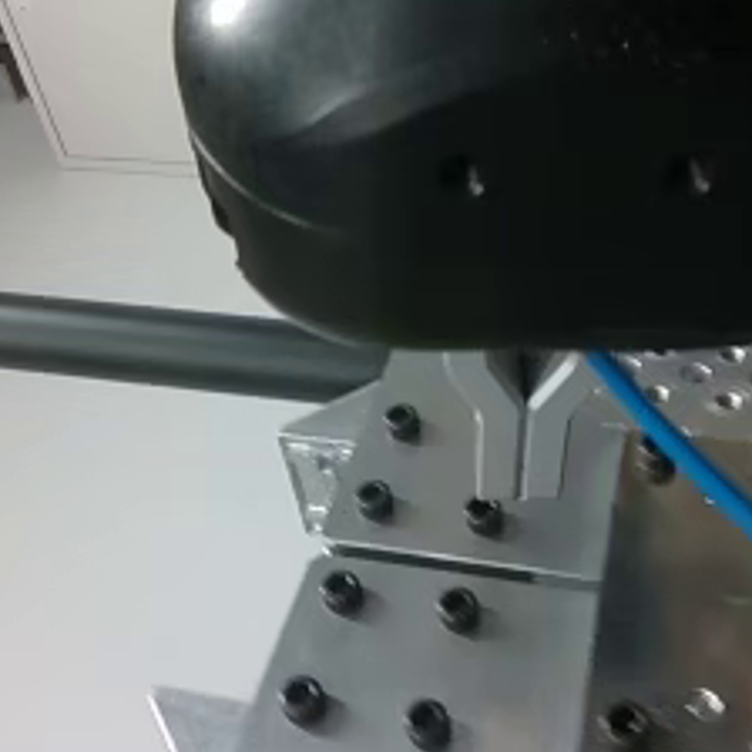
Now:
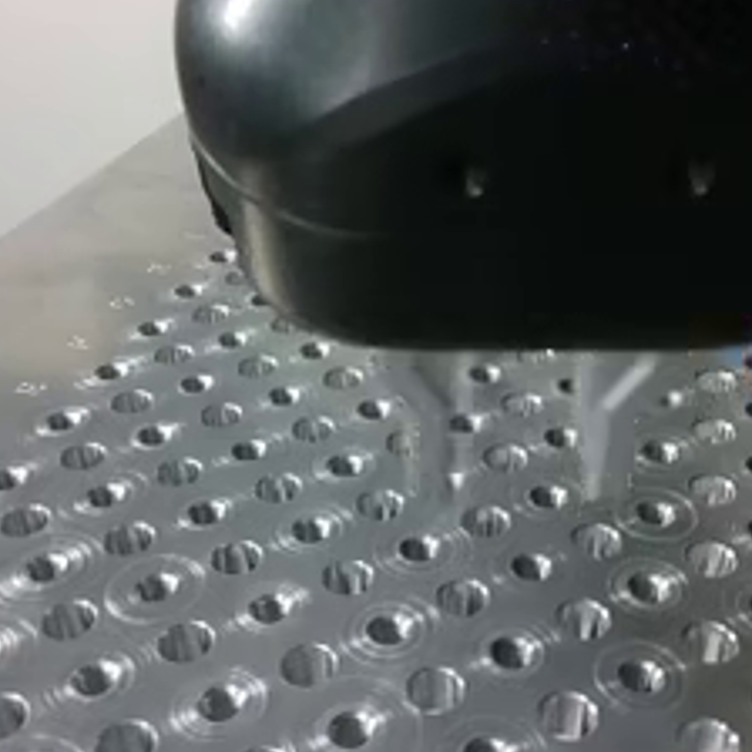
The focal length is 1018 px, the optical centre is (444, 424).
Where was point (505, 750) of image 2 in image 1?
out of view
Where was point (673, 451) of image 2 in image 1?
out of view
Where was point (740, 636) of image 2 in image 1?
out of view
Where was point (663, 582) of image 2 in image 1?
out of view
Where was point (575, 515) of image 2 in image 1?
out of view
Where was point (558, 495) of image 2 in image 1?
out of view
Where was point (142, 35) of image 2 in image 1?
out of view
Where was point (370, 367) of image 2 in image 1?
out of view
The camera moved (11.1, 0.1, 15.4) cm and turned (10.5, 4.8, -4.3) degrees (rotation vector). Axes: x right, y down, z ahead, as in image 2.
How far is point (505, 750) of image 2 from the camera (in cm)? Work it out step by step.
Same point in image 1: out of view, so can't triangulate
Depth by eye ≈ 14.6 cm
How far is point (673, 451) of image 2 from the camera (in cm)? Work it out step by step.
Same point in image 1: out of view, so can't triangulate
Depth by eye ≈ 20.7 cm
